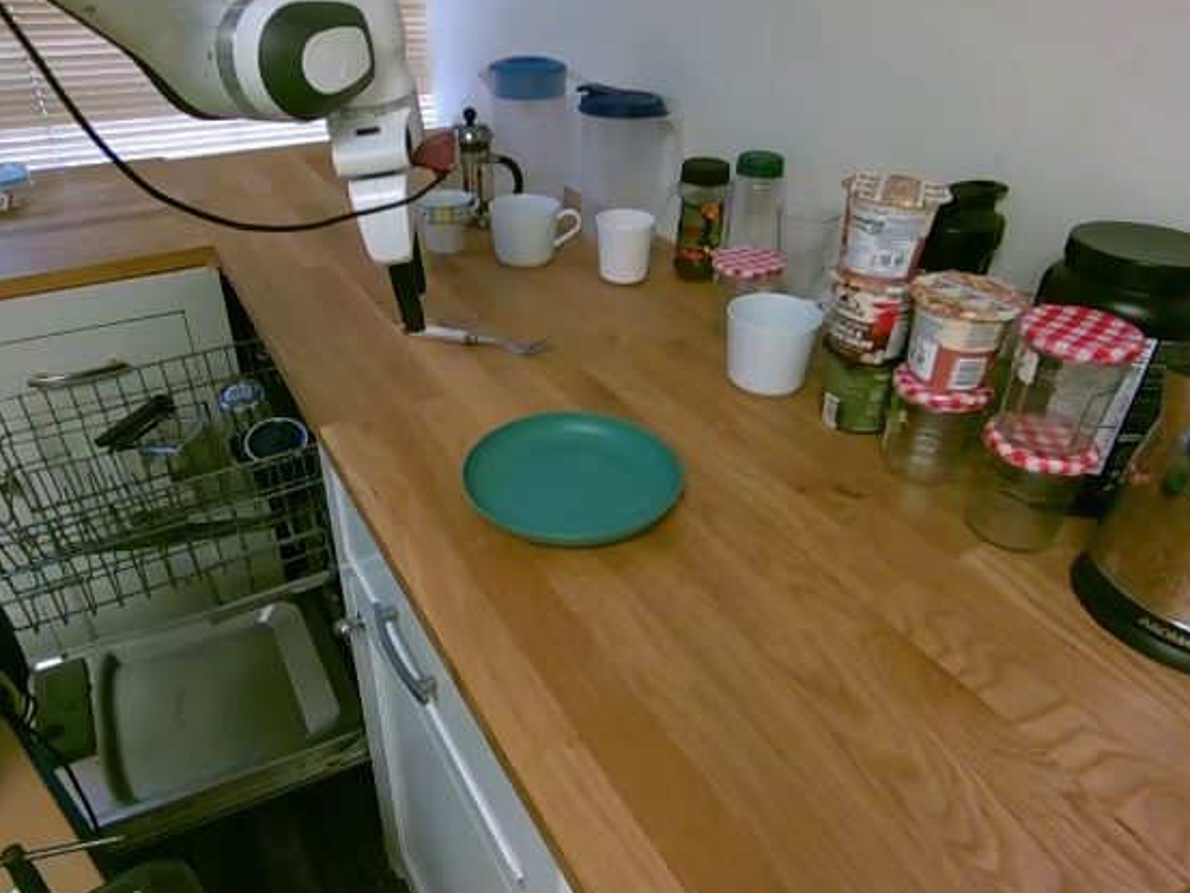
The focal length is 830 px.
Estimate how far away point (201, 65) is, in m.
0.646
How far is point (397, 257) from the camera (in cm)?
73.9
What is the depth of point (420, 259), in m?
0.890
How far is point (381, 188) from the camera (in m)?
0.710
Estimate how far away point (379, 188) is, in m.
0.710
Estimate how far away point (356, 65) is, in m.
0.658
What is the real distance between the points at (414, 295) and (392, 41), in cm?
22.5
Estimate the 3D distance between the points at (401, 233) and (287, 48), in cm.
17.0
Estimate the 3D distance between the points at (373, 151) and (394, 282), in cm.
13.5
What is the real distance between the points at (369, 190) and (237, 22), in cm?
15.5
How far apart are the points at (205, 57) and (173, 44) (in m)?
0.038
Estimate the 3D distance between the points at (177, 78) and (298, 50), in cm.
12.4
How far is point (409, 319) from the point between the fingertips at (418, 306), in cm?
5.1
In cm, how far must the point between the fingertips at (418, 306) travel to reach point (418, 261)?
5.2
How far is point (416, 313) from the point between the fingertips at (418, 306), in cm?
5.4
